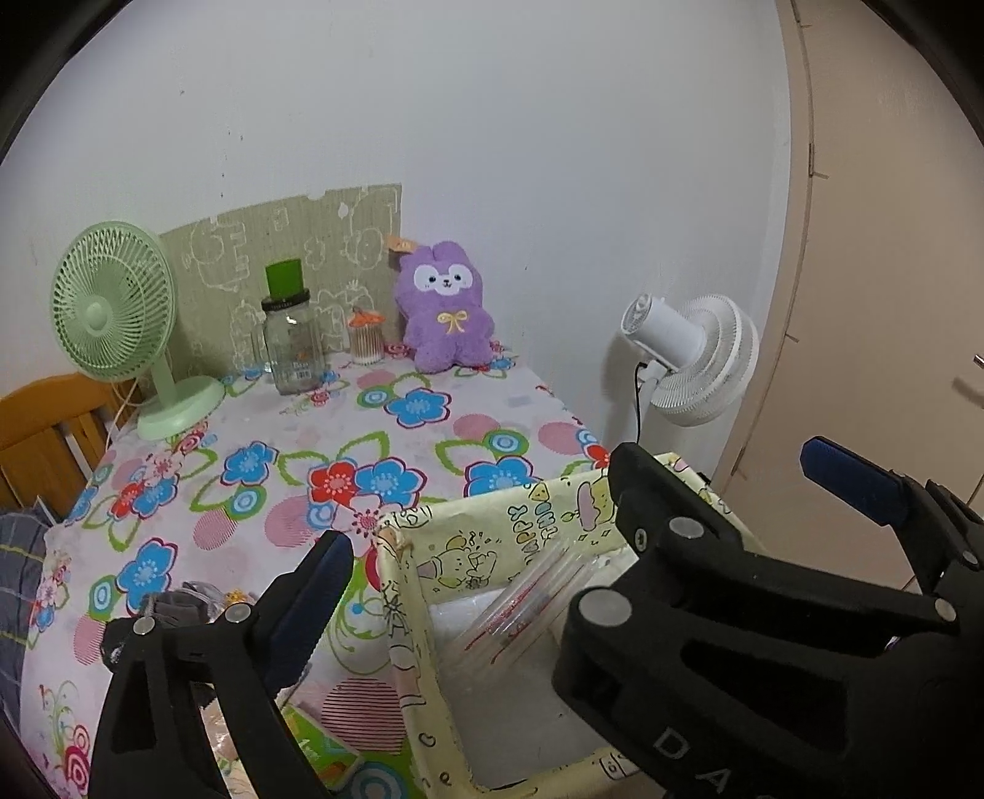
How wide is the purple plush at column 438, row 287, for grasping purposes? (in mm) Approximately 118 mm.
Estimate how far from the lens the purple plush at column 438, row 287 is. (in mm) I'd estimate 522 mm.
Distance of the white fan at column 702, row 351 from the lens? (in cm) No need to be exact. Its depth is about 64 cm.
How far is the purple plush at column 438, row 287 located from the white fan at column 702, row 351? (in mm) Just about 494 mm.
